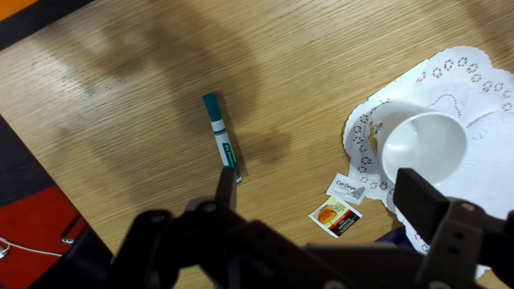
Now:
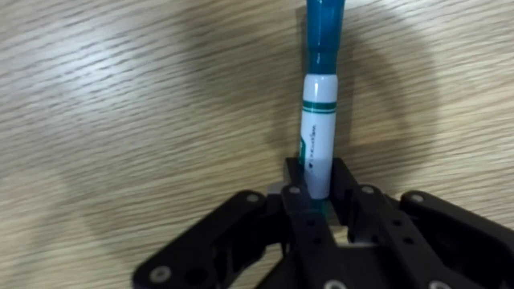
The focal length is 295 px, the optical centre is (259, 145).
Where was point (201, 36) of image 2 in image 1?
[175, 108]
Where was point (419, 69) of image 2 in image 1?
[264, 111]
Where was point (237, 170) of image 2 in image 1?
[199, 159]
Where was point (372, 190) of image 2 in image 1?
on the gripper
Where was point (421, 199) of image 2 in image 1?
on the gripper
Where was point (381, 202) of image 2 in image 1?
on the gripper
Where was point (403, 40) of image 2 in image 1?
[255, 101]
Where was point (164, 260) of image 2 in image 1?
on the gripper
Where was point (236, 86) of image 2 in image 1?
[192, 125]
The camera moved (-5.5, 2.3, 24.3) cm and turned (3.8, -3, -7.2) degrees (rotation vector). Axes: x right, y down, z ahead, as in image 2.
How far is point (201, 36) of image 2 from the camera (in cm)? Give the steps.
In image 1: (175, 108)
Lens distortion: small
Corrected for the turn = (175, 108) rotated by (-3.8, 3, 7.2) degrees = (196, 119)
Disparity in y = 119 - 36 = 83 px
Pixels from centre = 119 - 145 = -26 px
Depth = (focal length × move down - pixels from centre × move ahead) / disparity = (295 × 2.3 - (-26) × 24.3) / 83 = (678.5 - (-631.8)) / 83 = 1310.3 / 83 = 15.8 cm
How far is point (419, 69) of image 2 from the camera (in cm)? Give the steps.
In image 1: (264, 111)
Lens distortion: small
Corrected for the turn = (264, 111) rotated by (-3.8, 3, 7.2) degrees = (282, 132)
Disparity in x = 282 - 419 = -137 px
Pixels from centre = 282 - 259 = 23 px
Depth = (focal length × move right - pixels from centre × move ahead) / disparity = (295 × (-5.5) - 23 × 24.3) / (-137) = (-1622.5 - 558.9) / (-137) = -2181.4 / (-137) = 15.9 cm
